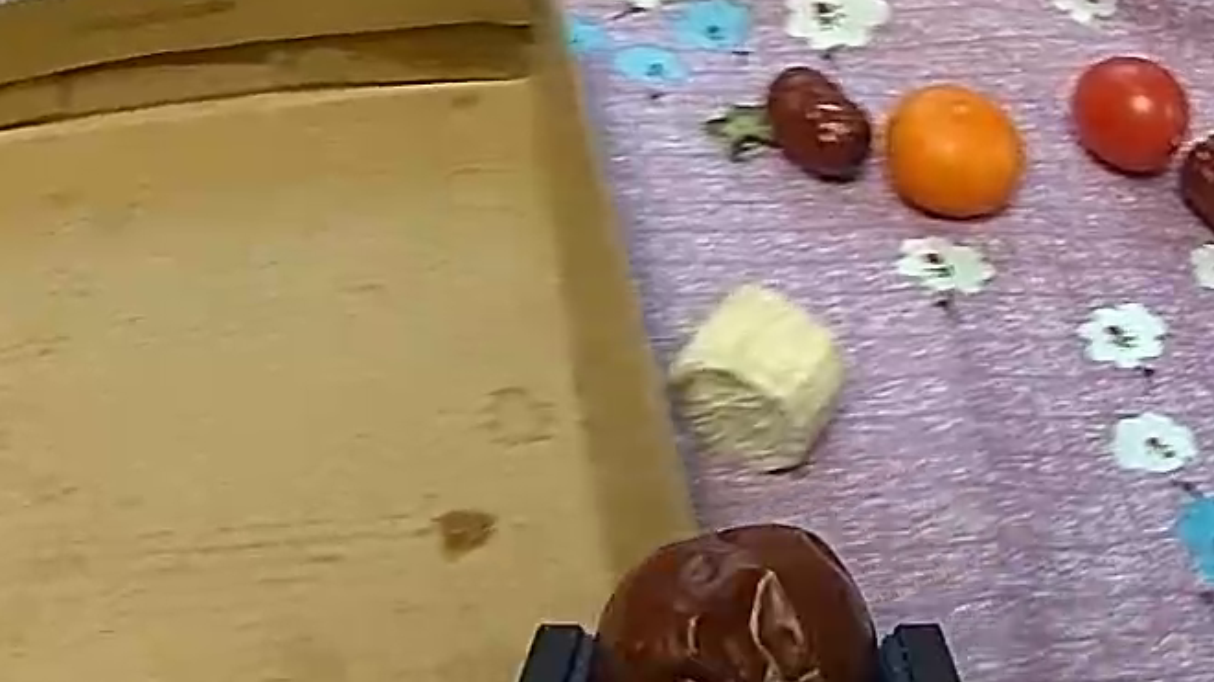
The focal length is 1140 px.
Question: If the tomato seen at (x=1128, y=114) were stacked directly on top of the white chunk seen at (x=760, y=375), which way would the tomato seen at (x=1128, y=114) have to shift sideways in the image: right or left?
Answer: left

Question: To crop away whatever lies beyond the white chunk seen at (x=760, y=375), on the side opposite the tomato seen at (x=1128, y=114), which edge of the image would you trim, right or left?
Answer: left

Question: Which way should the gripper drift, left or right, to steer clear of the small date seen at (x=821, y=118)?
Answer: left

